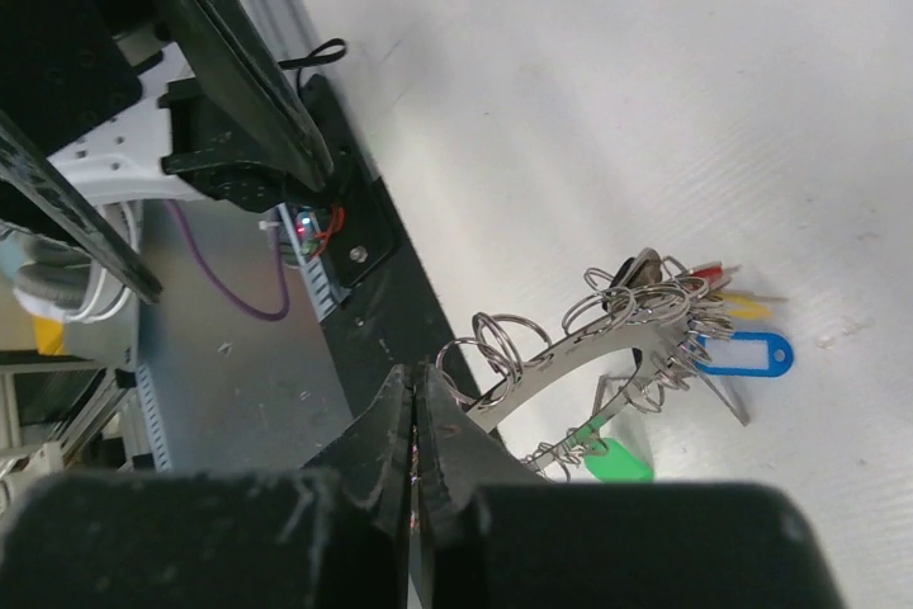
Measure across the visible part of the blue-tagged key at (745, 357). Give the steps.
True size ≈ 2.2 cm
Edges: (745, 376), (746, 332)
Size in pixels = √((746 - 745)² + (376 - 332)²) = 44 px
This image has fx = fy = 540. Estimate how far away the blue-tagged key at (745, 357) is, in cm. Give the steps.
Distance from the camera = focal length · true size / size in pixels = 540 · 2.2 / 44 = 27.0 cm
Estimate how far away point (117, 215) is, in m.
0.699
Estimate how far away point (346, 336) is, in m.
0.469
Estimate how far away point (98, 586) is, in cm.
2.8
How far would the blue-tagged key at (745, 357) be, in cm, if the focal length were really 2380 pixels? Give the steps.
Distance from the camera = focal length · true size / size in pixels = 2380 · 2.2 / 44 = 119.0 cm
